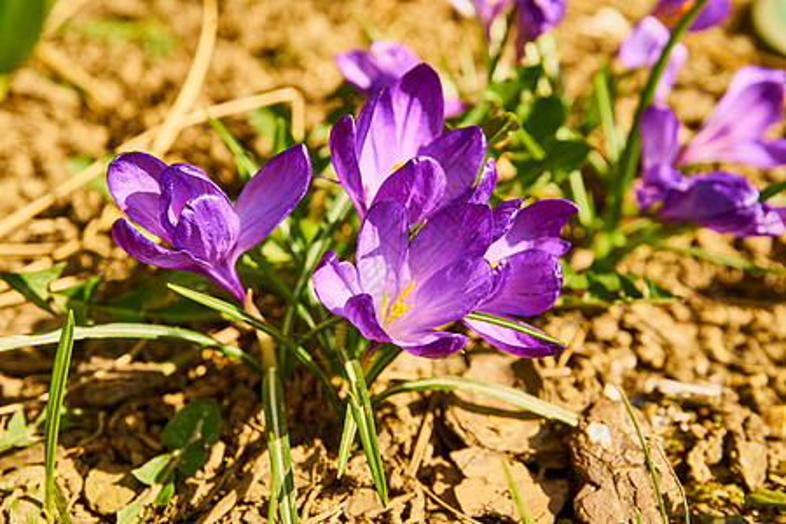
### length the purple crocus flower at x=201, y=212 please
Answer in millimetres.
53 mm.

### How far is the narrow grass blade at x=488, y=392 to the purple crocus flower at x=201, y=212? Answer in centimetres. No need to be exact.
12 cm.

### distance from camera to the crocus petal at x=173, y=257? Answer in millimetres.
285 mm.

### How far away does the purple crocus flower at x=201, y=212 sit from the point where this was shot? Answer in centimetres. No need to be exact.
28 cm.

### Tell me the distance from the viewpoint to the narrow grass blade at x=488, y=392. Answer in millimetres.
343 mm.

